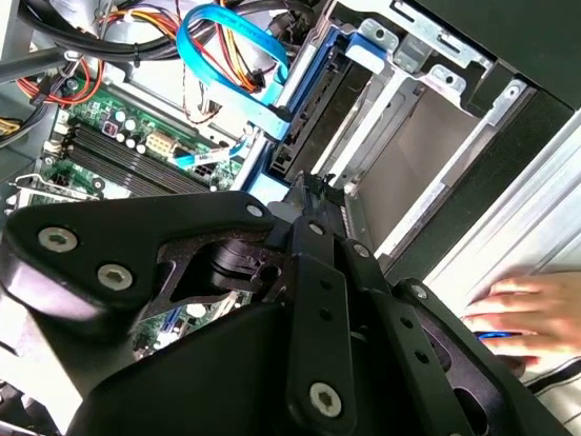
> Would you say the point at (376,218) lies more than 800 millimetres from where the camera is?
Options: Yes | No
No
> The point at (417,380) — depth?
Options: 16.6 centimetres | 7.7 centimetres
7.7 centimetres
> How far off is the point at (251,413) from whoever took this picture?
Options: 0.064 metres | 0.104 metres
0.064 metres
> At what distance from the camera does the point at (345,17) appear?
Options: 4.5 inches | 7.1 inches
7.1 inches
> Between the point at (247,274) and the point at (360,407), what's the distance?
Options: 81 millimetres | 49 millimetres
49 millimetres
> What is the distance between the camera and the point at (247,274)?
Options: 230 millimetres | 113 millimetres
113 millimetres
